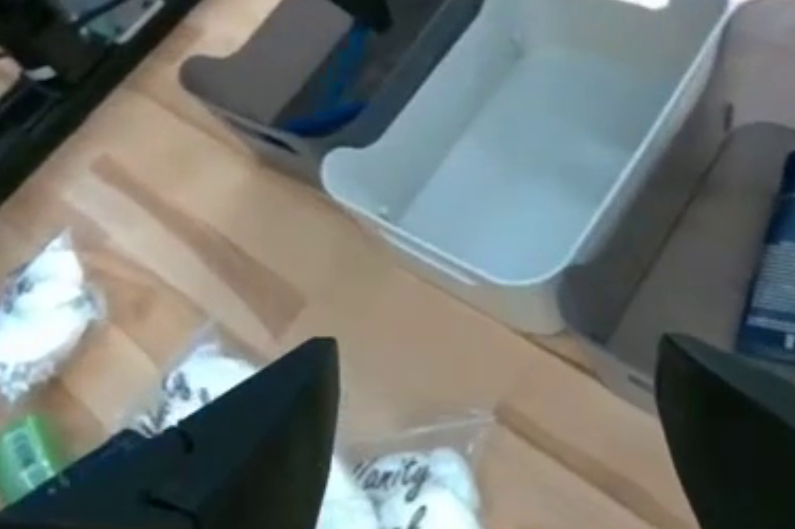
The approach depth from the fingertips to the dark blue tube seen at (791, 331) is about 0.188 m.
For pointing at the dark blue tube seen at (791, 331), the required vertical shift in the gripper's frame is down.
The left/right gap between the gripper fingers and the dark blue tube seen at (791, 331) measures 0.147 m right.
